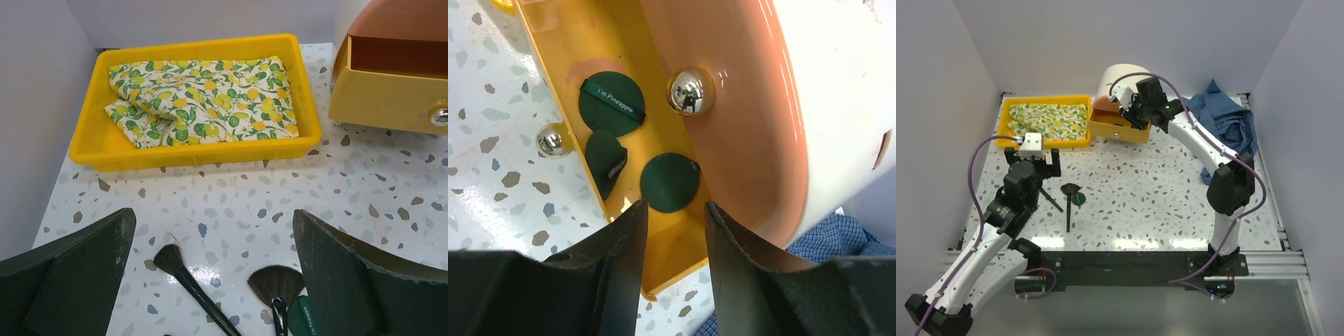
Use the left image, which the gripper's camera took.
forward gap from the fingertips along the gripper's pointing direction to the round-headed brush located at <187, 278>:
5 cm.
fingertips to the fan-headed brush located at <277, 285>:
23 cm.
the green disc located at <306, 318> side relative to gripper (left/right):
Right.
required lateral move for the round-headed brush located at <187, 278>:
Left.
